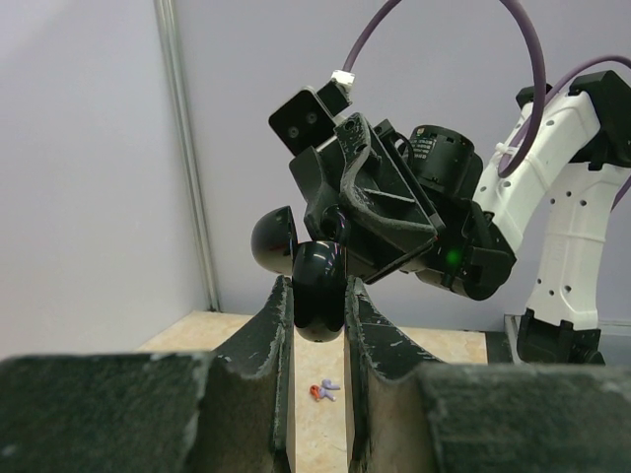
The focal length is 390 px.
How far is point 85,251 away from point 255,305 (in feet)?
1.432

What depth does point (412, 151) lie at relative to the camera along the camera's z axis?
322 mm

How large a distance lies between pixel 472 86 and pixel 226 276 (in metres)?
0.736

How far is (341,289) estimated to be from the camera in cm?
13.0

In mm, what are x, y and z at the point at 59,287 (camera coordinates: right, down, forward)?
(-461, 89, 674)

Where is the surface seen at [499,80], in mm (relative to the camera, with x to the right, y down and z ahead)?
(329, -289, 703)

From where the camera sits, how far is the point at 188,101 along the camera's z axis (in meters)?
0.936

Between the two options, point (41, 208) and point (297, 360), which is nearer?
point (297, 360)

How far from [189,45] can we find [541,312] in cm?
90.4

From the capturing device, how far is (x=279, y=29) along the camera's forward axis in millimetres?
817

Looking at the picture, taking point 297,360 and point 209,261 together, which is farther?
point 209,261

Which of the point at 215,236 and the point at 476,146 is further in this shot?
the point at 215,236

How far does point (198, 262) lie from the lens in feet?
3.355

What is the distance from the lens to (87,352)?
72.4cm

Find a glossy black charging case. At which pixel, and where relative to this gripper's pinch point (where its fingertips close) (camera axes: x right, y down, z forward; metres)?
(317, 281), offset (-0.002, -0.005, -0.022)

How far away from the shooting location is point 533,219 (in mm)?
745

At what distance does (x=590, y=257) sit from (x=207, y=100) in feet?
2.734

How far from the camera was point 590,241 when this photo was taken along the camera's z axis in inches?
17.16
